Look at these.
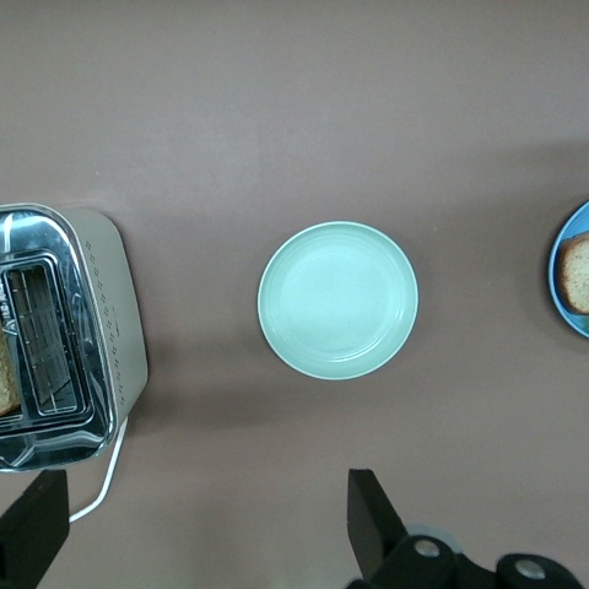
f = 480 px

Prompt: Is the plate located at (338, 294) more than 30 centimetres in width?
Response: no

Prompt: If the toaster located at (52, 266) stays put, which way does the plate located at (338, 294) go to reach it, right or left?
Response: left

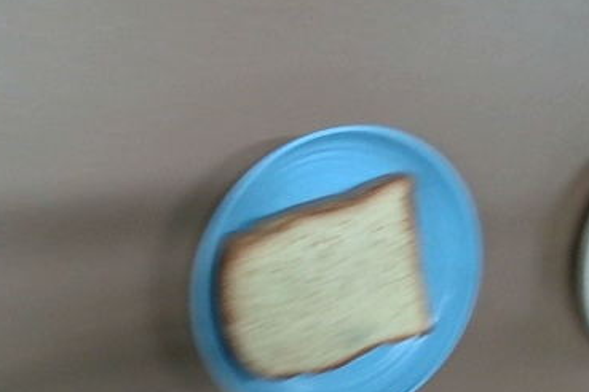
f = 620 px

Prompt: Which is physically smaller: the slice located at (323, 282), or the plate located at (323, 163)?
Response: the slice

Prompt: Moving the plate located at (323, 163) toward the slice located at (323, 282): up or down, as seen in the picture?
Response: down

